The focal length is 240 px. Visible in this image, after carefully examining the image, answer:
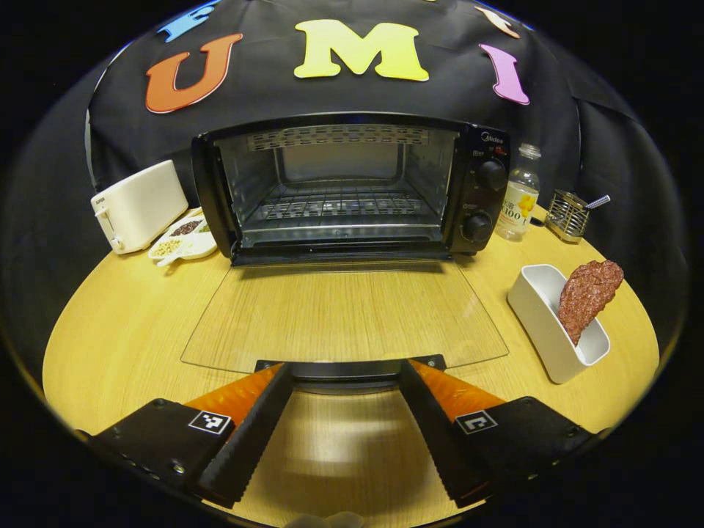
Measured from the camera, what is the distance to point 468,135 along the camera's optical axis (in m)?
0.175

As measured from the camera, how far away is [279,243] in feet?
0.855

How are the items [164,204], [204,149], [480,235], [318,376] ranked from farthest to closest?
[164,204] > [480,235] > [204,149] > [318,376]

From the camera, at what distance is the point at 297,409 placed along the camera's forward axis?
0.139 metres

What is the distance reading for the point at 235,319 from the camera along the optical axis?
213mm

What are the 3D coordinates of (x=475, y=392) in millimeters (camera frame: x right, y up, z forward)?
(63, -74, 90)

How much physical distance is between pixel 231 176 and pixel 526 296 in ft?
1.159

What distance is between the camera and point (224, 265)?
290mm

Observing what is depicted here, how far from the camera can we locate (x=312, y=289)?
0.820 feet

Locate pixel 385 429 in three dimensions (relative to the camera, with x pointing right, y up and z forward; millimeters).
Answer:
(24, -132, 125)

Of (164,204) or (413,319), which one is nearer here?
(413,319)

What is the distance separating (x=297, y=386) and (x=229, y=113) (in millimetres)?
629

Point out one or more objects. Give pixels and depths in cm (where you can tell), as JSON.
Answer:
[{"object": "brown food", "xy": [587, 297]}, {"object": "door handle", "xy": [348, 367], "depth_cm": 15.2}, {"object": "oven", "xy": [352, 187], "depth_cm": 40.0}, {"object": "white tub", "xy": [554, 323]}]

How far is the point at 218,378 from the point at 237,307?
3.63 inches

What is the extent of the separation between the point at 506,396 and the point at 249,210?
14.73 inches

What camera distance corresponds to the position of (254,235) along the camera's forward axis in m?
0.273

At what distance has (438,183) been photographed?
0.797 ft

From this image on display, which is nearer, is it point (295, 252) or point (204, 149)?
point (204, 149)
